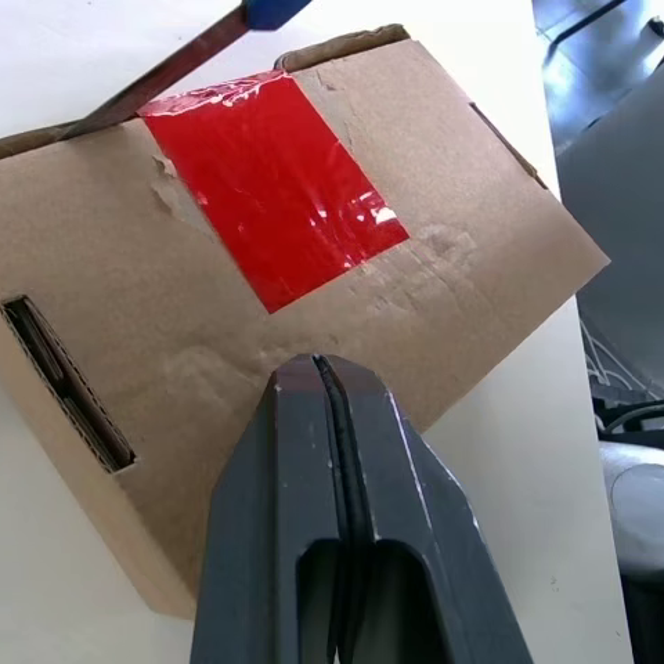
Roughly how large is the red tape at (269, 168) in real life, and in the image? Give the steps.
True size ≈ 5.0 cm
Endpoints: (216, 86), (338, 274)
Size in pixels = √((338 - 216)² + (274 - 86)²) = 224 px
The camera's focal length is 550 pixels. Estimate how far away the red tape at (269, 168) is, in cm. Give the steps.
Distance = focal length · true size / size in pixels = 550 · 5.0 / 224 = 12.3 cm
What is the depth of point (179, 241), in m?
0.101
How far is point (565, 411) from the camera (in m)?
0.199
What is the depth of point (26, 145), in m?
0.106
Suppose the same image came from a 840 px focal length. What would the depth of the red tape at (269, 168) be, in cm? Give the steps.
Distance = focal length · true size / size in pixels = 840 · 5.0 / 224 = 18.8 cm
